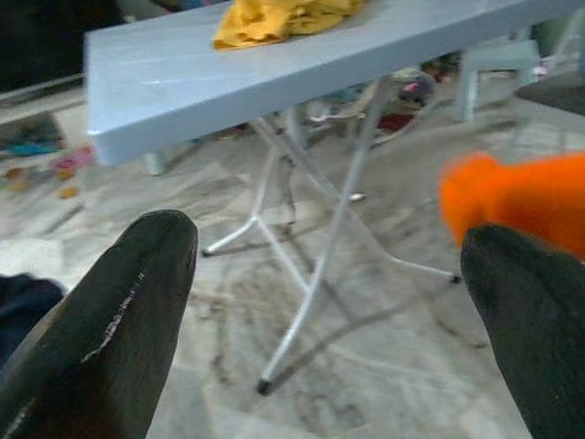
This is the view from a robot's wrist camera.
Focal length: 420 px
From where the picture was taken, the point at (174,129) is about 48.5 centimetres away.
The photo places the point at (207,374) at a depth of 102.4 centimetres.
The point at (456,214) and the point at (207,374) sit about 100.7 centimetres from each other.
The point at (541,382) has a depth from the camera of 7.1 centimetres.
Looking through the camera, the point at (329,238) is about 91.4 centimetres away.
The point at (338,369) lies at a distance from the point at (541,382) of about 95.8 centimetres.
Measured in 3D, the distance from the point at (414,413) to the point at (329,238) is 40.4 centimetres.
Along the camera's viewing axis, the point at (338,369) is 97.2 centimetres out.
